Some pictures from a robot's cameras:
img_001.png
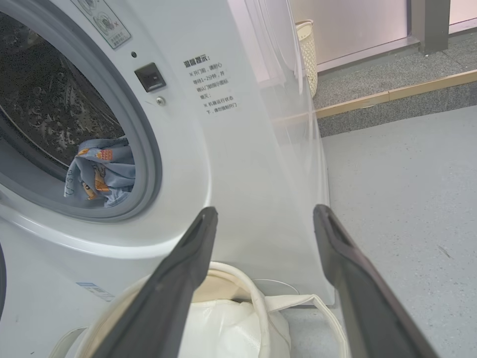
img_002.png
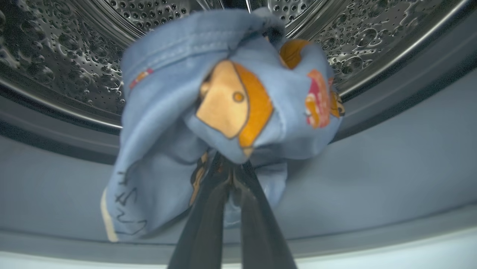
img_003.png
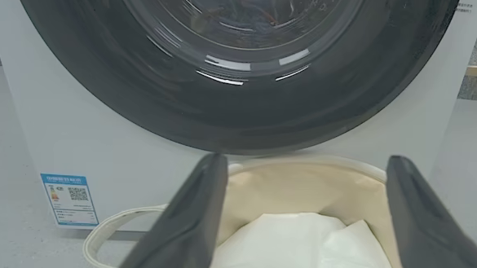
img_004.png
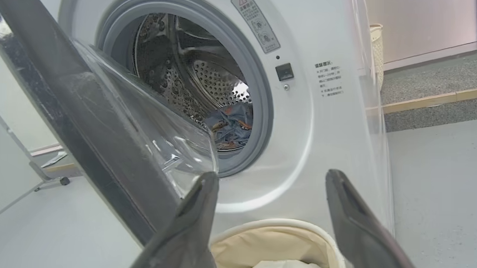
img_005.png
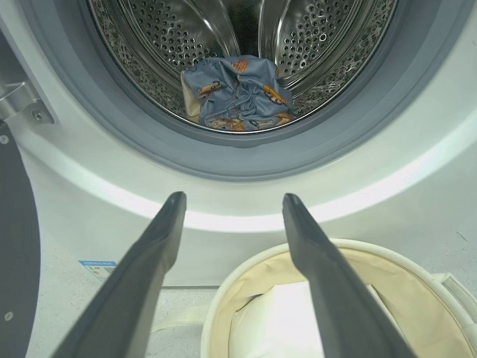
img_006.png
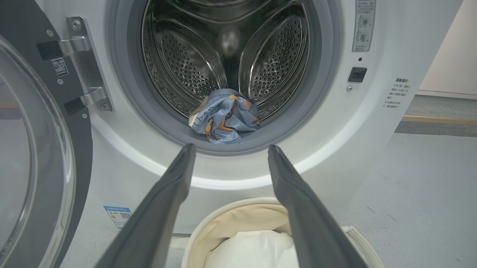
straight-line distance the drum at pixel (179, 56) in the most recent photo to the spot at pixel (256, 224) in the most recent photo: 21.6 inches
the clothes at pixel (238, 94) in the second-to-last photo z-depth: 13.8 inches
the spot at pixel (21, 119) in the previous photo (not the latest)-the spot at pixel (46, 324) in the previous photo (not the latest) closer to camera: The spot at pixel (21, 119) in the previous photo (not the latest)
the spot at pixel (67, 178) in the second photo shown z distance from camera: 4.8 inches
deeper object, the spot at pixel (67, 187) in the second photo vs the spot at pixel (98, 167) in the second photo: The spot at pixel (98, 167) in the second photo
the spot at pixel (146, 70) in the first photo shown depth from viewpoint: 9.2 inches
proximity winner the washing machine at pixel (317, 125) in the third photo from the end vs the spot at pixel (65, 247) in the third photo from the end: The washing machine at pixel (317, 125) in the third photo from the end
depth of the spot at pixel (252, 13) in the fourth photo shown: 14.5 inches
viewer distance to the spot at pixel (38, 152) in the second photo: 4.7 inches
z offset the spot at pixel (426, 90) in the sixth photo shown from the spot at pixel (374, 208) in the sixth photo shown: 24.7 inches
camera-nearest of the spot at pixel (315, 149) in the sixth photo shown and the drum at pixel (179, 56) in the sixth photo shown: The spot at pixel (315, 149) in the sixth photo shown
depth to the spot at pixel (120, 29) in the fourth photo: 18.6 inches
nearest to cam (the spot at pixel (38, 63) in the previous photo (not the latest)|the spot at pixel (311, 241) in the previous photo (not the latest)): The spot at pixel (311, 241) in the previous photo (not the latest)
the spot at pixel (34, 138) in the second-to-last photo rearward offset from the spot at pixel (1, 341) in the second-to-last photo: 1.7 inches
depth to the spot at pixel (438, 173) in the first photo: 23.4 inches
